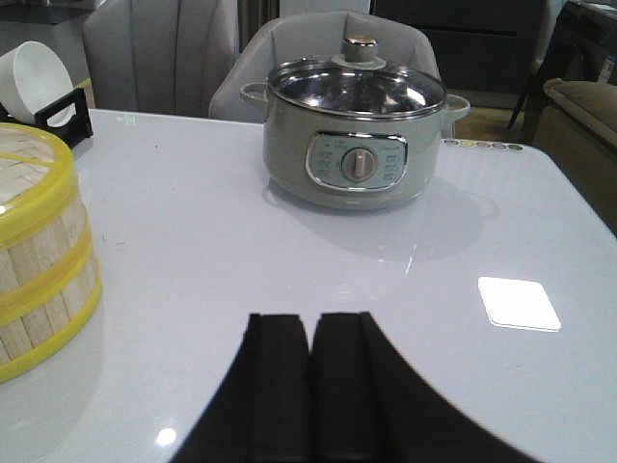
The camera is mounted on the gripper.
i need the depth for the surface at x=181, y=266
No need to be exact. 51 cm
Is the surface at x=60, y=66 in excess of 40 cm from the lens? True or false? true
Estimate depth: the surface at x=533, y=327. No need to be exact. 47 cm
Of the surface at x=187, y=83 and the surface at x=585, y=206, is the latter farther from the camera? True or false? false
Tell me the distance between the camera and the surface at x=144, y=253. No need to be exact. 53 cm
